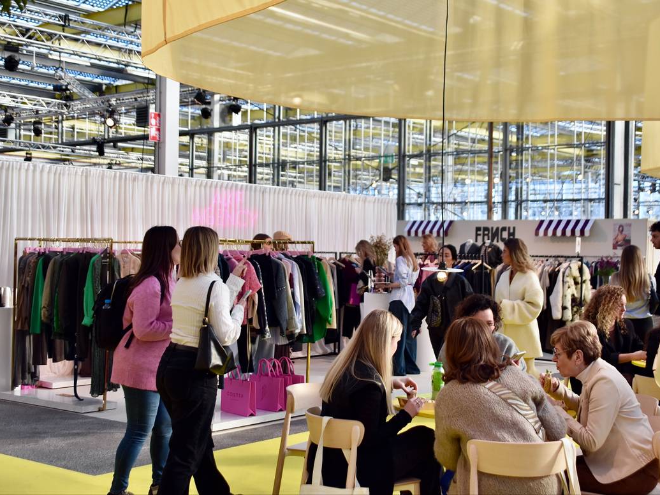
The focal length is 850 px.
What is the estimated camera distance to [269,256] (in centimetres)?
763

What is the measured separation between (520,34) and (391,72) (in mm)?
547

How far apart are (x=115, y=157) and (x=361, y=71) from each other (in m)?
23.0

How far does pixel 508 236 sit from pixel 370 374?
1040 centimetres

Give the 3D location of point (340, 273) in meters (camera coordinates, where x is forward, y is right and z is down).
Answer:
(10.53, 0.13, 0.33)

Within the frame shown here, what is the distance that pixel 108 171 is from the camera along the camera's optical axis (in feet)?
32.4

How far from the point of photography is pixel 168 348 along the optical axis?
13.6 feet

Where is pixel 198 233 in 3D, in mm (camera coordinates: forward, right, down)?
(4187, -647, -70)

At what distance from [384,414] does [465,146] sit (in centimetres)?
1408

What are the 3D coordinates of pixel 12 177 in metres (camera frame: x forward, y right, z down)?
(9.06, -3.36, -0.75)

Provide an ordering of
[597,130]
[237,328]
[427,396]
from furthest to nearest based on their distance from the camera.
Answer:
[597,130] > [427,396] > [237,328]

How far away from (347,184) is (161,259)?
48.7ft

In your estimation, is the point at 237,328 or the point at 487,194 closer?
the point at 237,328

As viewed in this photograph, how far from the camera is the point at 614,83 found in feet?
11.5

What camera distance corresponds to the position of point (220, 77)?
3028 millimetres

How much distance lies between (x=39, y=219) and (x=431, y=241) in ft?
16.2

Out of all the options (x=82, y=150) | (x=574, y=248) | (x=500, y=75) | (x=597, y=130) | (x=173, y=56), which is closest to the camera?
(x=173, y=56)

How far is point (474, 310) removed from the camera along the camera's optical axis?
4.98 meters

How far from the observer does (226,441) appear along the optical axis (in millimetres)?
6525

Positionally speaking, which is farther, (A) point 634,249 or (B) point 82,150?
(B) point 82,150

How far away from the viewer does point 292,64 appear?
3.30 metres

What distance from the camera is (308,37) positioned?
3.23 m

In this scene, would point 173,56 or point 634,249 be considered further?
point 634,249
